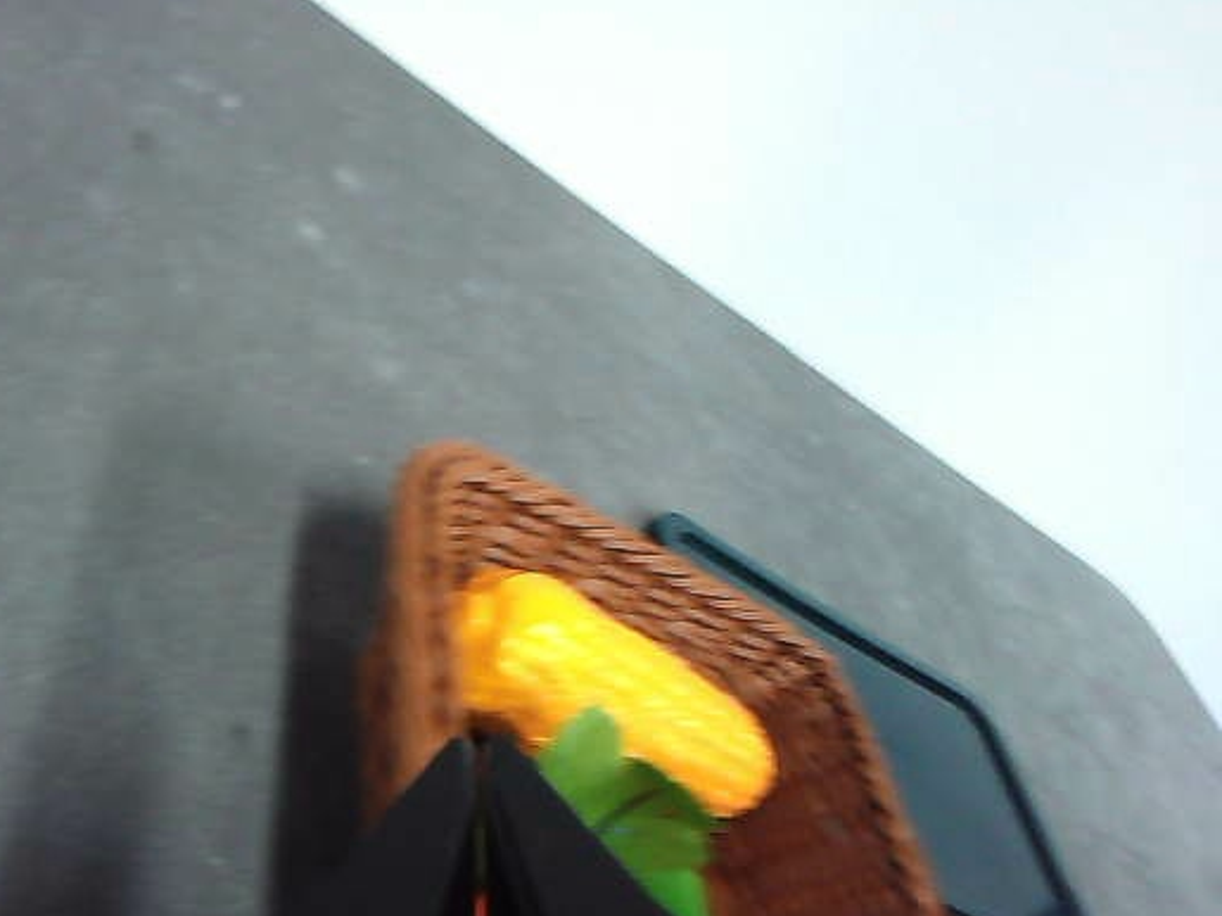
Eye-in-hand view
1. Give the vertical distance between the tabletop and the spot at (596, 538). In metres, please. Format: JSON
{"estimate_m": 0.063}
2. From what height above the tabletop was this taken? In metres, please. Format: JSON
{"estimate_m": 0.219}
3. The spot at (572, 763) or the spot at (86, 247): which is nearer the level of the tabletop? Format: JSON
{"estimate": "spot at (86, 247)"}
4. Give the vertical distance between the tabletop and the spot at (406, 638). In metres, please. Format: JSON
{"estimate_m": 0.063}
